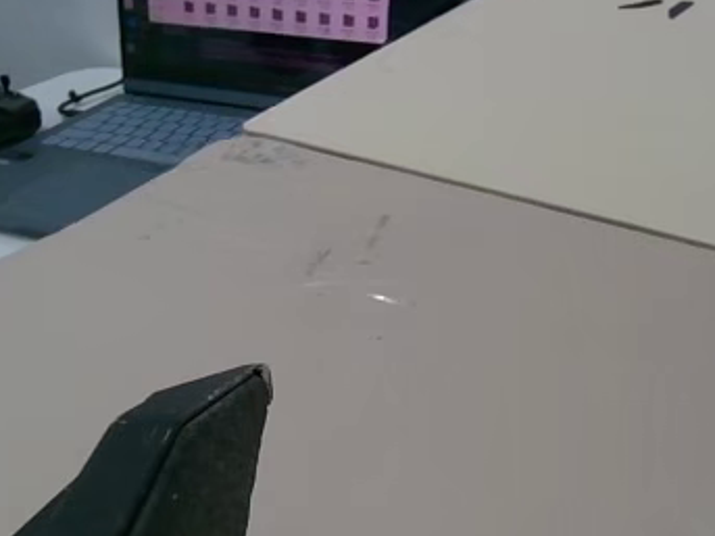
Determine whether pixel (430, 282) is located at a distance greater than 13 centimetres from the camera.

yes

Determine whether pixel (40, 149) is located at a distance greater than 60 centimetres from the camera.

yes

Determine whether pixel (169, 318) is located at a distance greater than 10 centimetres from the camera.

yes

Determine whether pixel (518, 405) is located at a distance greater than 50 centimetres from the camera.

no

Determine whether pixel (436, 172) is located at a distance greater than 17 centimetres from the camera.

yes

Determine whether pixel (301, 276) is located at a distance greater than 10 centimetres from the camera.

yes

